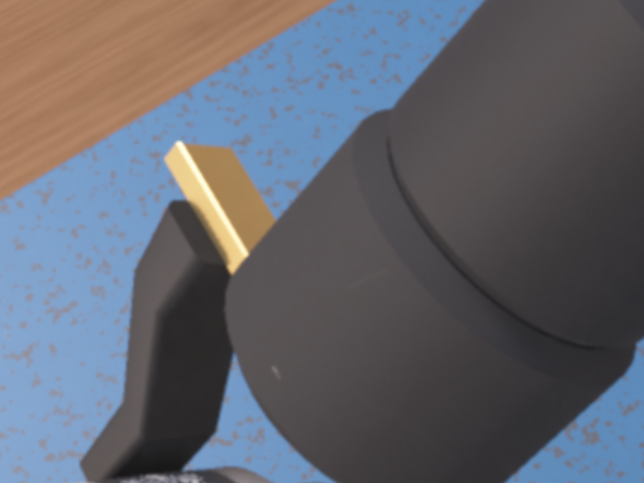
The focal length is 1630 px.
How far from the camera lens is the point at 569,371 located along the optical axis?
27.4 centimetres

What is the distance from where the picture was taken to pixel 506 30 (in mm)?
260

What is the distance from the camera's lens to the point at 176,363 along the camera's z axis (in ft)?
1.12

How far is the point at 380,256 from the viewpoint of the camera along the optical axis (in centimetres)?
27.1

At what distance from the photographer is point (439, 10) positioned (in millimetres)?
773

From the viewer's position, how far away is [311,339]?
28.1 cm

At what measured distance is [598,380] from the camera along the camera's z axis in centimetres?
28.0

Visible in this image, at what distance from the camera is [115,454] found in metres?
0.34
